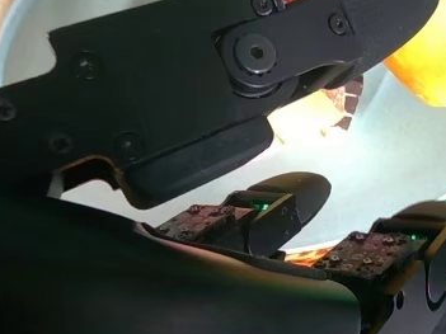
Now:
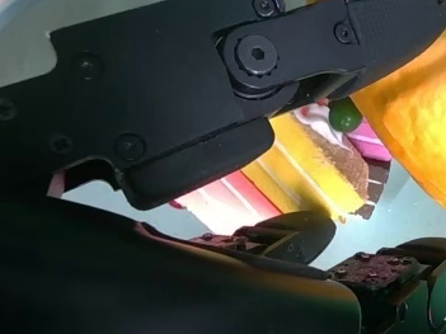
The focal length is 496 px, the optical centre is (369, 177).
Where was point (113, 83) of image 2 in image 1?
on the gripper
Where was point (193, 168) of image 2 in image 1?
on the gripper
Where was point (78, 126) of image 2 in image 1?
on the gripper
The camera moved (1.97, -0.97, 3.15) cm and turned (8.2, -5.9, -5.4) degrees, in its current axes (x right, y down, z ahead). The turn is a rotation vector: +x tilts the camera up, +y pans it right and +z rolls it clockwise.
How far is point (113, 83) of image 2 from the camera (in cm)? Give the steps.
Same point in image 1: it moves with the camera, so can't triangulate
Depth ≈ 6.8 cm
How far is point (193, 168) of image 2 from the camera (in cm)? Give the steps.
Same point in image 1: it moves with the camera, so can't triangulate
Depth ≈ 7.7 cm
